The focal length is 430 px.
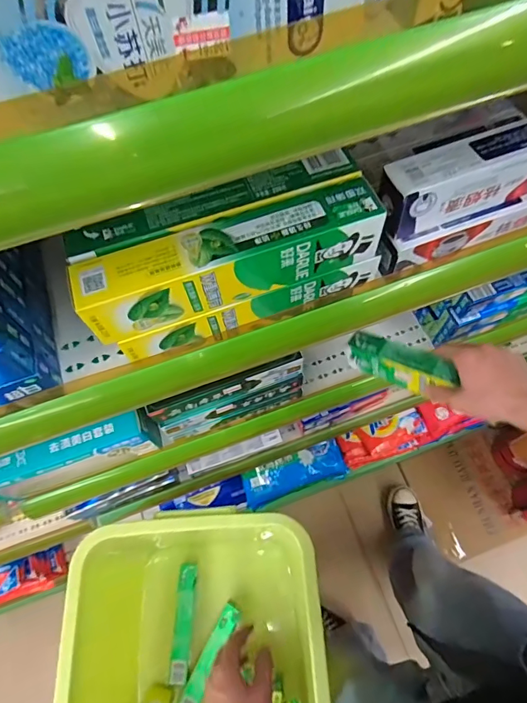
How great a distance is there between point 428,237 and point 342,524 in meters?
1.153

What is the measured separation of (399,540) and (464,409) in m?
0.964

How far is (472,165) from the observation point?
352mm

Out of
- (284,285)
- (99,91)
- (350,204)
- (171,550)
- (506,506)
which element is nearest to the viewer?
(99,91)

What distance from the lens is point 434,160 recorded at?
0.355 meters

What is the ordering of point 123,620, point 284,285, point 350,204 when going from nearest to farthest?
point 350,204
point 284,285
point 123,620

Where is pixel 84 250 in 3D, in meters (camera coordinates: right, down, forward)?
(-0.134, -0.075, 0.325)

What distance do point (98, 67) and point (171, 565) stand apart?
0.914 meters

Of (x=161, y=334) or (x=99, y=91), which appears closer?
(x=99, y=91)

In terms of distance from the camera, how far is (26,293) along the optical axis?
0.390 m

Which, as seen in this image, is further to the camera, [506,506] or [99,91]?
[506,506]

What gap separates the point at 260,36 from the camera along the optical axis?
0.182 metres

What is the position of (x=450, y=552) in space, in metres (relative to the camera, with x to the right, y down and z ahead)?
(0.584, 0.628, 1.354)

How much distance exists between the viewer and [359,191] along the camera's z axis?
1.089ft

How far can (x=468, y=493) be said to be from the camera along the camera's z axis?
1365mm

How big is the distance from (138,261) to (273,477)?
895 millimetres

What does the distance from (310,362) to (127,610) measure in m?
0.588

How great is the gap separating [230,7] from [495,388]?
1.378 feet

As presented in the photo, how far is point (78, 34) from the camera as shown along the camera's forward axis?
159 millimetres

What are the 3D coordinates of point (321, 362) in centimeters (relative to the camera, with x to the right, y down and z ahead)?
(9.2, 1.8, 68.9)

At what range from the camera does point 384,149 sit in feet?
1.442

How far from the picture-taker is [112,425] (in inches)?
21.78

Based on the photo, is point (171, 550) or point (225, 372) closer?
point (225, 372)
